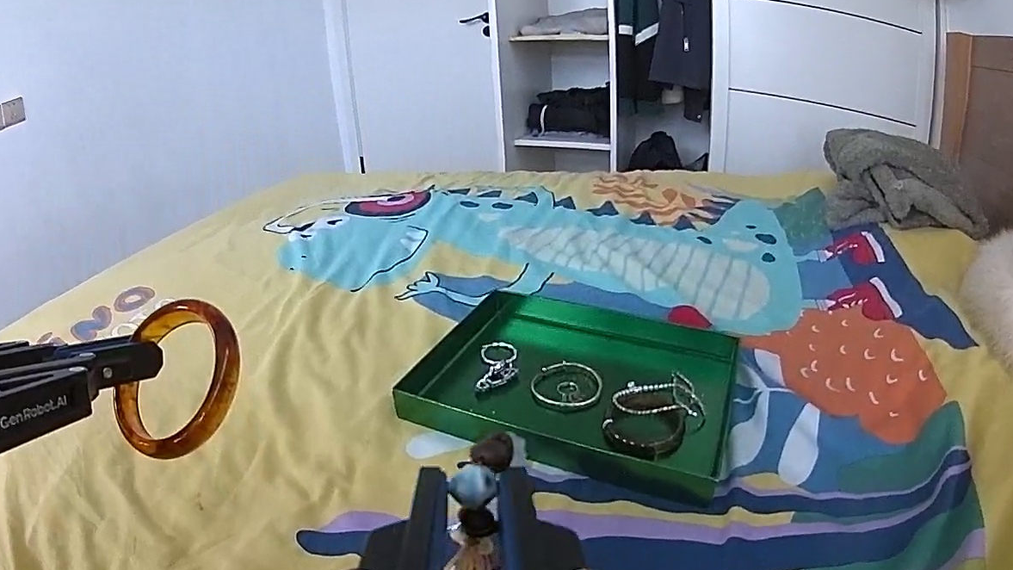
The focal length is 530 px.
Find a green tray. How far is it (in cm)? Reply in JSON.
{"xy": [549, 331], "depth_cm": 61.2}
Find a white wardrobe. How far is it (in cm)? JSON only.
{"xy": [822, 15], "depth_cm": 105.2}
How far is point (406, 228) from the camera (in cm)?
95.1
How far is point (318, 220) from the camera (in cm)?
106.6
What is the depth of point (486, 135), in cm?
230.1
